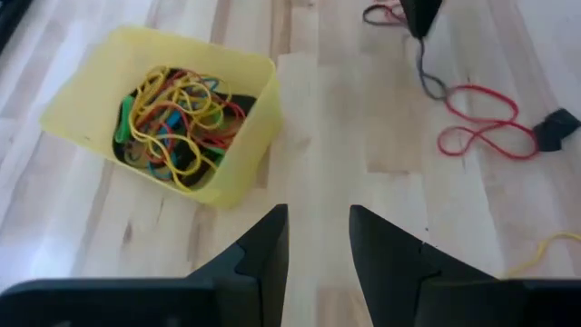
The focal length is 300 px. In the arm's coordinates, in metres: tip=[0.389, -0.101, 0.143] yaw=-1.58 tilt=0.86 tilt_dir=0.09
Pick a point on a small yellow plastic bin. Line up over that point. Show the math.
Small yellow plastic bin: pixel (79, 117)
Going straight down, the gripper lands at: (327, 274)
Gap right in the image ≈ -0.250 m
Gap up in the image ≈ 0.158 m
Image right, in the arm's axes = (cos(yaw), sin(yaw)) = (cos(-1.58), sin(-1.58)) = (-0.009, -1.000)
Image up, in the arm's axes = (-sin(yaw), cos(yaw)) = (1.000, -0.009)
Move = gap right × image right + gap up × image up = -0.250 × (-0.009, -1.000) + 0.158 × (1.000, -0.009) = (0.160, 0.249) m
Target = tip + move = (0.389, -0.101) + (0.160, 0.249) = (0.549, 0.148) m
Distance to move = √(0.160² + 0.249²) = 0.296 m
Lined up before moving (within 0.02 m)? 0.296 ≥ 0.02, so no
